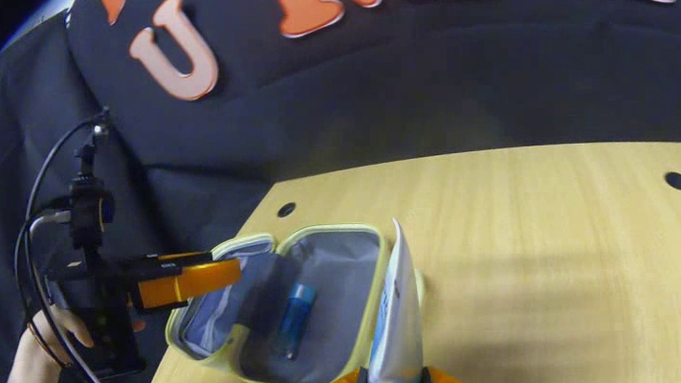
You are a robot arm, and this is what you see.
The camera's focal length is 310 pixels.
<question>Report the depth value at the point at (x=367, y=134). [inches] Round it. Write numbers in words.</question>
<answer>twenty-five inches</answer>
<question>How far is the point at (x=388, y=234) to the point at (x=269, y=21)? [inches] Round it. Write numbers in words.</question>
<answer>twenty inches</answer>
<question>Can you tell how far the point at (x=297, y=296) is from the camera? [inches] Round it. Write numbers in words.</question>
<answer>eighteen inches</answer>
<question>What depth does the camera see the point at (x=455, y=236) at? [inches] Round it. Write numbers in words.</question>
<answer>eighteen inches</answer>
